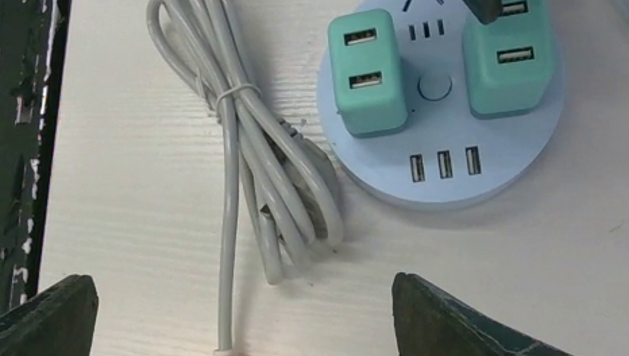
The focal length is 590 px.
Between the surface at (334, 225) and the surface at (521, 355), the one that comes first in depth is the surface at (521, 355).
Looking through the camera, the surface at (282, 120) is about 0.292m away.
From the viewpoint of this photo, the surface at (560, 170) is 0.287m away.
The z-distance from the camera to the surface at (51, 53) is 0.350m.
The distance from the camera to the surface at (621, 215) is 0.279m.
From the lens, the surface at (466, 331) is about 0.104m away.
